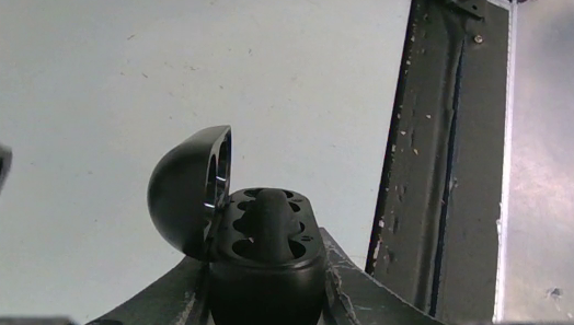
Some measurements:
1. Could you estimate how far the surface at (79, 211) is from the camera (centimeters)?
Maybe 32.6 cm.
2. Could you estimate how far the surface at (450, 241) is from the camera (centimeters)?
Maybe 41.5 cm.
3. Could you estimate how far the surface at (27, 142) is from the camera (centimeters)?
Maybe 33.2 cm.
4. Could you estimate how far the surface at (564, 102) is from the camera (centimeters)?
Maybe 54.0 cm.
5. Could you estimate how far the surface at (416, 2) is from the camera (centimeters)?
Maybe 52.5 cm.
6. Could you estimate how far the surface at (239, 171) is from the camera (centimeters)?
Maybe 37.9 cm.
